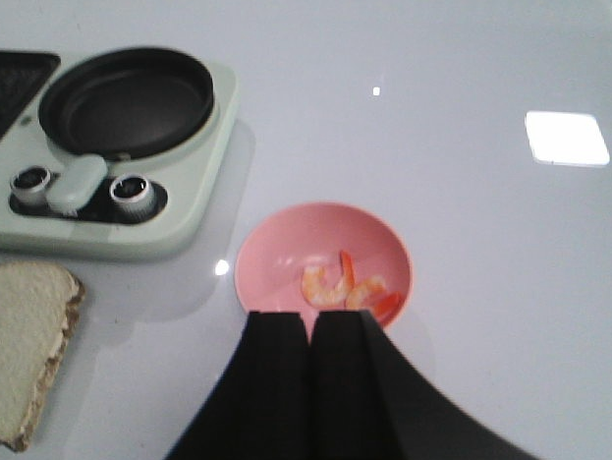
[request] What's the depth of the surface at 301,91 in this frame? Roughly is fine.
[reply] 588 millimeters
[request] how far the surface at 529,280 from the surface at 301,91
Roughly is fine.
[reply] 334 millimeters
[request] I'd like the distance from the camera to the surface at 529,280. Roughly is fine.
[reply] 426 millimeters
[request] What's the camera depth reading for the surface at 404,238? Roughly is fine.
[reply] 454 millimeters
